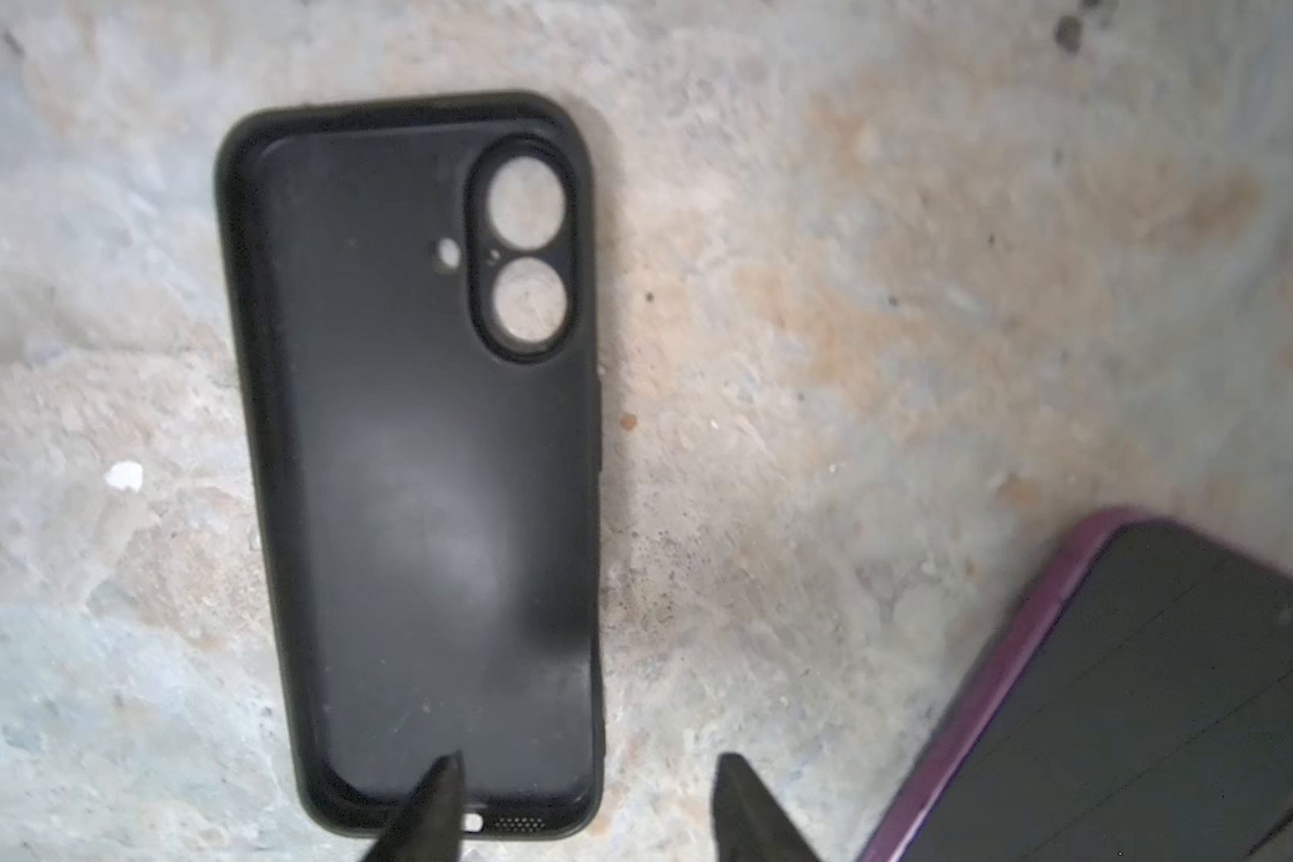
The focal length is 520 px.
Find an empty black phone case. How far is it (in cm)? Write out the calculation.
Position in the image: (416, 487)
Edge pixels: (254, 483), (600, 460)
Span in the image = √((600 - 254)² + (483 - 460)²) = 347 px
Physical span ≈ 7.9 cm
Distance = focal length · physical span / span in the image = 520 · 7.9 / 347 = 11.8 cm
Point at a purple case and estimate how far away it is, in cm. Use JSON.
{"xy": [1148, 713], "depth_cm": 11.5}
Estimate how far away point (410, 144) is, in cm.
10.5
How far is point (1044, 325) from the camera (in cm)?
10.9
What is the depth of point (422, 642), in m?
0.126
